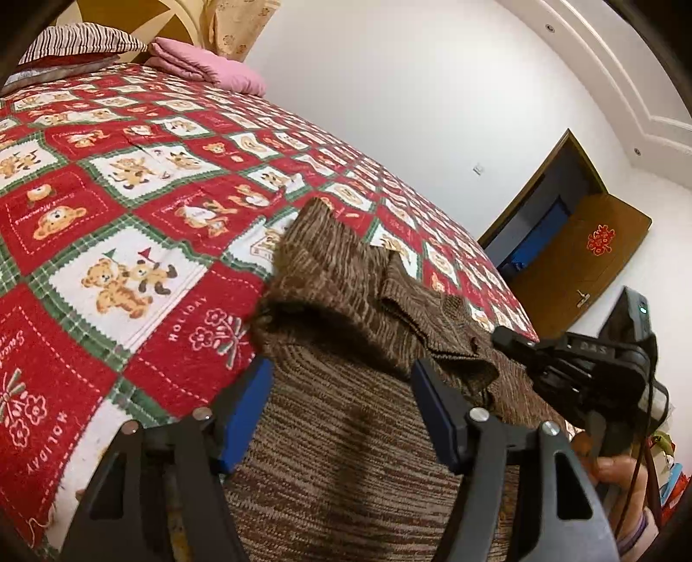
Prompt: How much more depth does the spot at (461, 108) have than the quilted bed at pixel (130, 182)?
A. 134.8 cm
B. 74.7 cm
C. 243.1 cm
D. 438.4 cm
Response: A

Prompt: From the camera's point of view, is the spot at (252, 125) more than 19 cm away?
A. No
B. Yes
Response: B

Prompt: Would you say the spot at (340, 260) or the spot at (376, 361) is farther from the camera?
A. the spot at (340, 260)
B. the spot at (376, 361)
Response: A

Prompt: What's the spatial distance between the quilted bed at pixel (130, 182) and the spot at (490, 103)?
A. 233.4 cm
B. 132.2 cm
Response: A

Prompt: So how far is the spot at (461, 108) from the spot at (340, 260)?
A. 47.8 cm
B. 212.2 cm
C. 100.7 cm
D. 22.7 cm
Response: B

